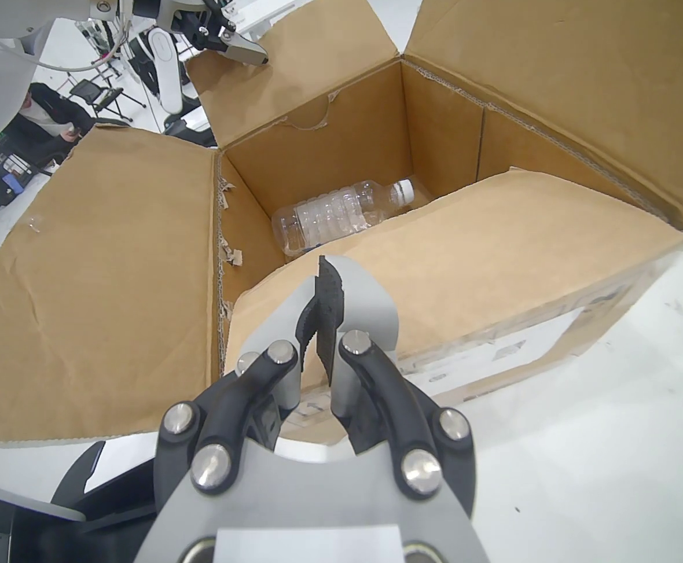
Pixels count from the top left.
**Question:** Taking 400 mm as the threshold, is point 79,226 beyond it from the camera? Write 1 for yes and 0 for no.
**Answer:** 0

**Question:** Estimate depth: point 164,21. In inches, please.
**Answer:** 9.5 in.

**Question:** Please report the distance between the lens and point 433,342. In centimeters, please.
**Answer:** 12.2 cm.

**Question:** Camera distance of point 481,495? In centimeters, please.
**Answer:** 20.7 cm.

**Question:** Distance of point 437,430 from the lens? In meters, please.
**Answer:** 0.068 m.

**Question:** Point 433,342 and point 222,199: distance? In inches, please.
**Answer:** 8.9 in.

